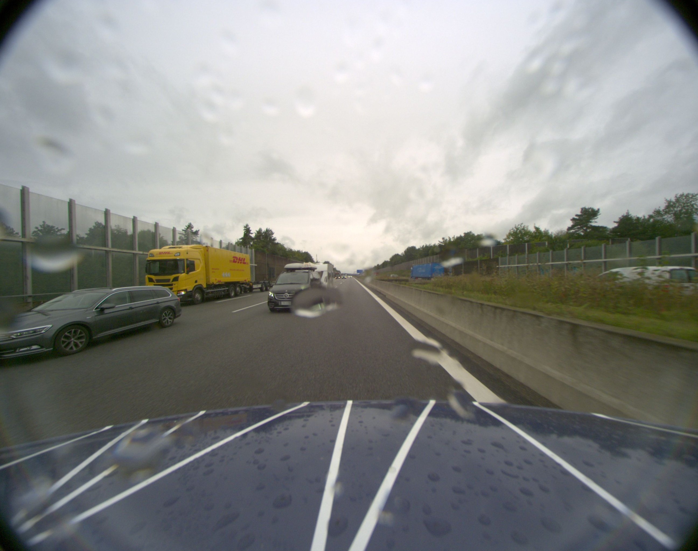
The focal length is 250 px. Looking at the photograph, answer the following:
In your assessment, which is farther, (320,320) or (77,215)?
(77,215)

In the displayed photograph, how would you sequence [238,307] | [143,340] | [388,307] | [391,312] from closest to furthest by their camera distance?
[143,340] → [391,312] → [388,307] → [238,307]

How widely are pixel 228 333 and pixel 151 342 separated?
192 cm

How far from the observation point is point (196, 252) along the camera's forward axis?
16.1 meters

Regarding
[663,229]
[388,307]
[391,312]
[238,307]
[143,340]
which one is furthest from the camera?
[663,229]

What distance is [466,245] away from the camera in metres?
75.7

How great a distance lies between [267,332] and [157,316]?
12.1ft

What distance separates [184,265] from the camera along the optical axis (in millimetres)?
16878

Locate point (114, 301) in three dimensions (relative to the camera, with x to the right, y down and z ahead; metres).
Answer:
(-6.39, 0.63, 6.65)

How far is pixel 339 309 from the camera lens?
11589 millimetres

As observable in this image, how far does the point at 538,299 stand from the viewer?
5531 mm

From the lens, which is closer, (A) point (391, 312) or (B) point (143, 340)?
(B) point (143, 340)

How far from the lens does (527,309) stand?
5.37 meters

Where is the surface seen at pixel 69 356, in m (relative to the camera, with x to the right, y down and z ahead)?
(-6.19, 1.73, 5.40)

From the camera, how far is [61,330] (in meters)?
5.32

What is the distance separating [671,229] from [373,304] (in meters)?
78.9

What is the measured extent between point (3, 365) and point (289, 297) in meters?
7.25

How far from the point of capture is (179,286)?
14.8 meters

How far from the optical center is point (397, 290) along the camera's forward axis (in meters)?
12.8

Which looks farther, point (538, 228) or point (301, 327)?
point (538, 228)

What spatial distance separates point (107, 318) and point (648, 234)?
3570 inches

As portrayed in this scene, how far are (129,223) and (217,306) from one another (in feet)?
32.9

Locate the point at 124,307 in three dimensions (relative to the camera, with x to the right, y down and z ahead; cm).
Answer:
(-655, 86, 711)
